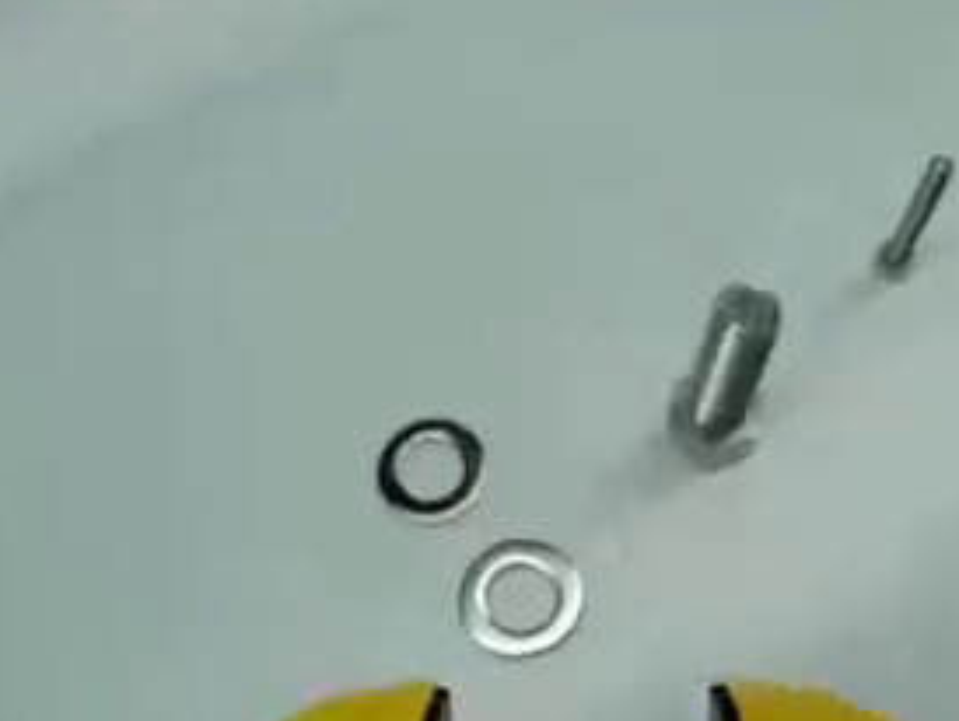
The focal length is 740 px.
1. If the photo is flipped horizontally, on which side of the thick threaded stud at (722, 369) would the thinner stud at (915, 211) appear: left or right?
left
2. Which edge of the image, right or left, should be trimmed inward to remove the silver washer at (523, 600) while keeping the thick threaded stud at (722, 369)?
left
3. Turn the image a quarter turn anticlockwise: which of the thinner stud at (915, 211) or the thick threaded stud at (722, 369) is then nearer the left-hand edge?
the thinner stud
